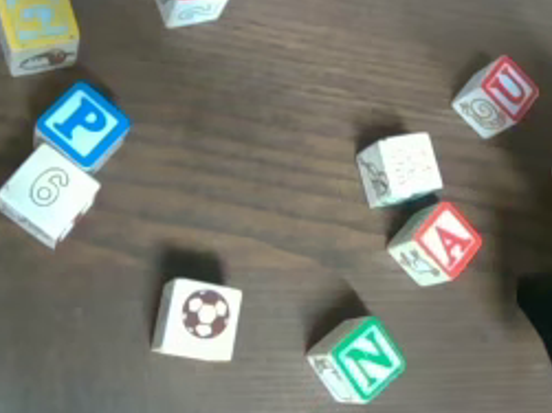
Width of the pale block @ (201, 306) please. Report lengths in centimetres. Number only.
3.3

Which lies at the greater depth: the pale cube @ (500, 95) or the pale block @ (201, 306)?
pale cube

From this photo, how wide is the white-faced cube @ (49, 190) in centimetres? Number only.
3.1

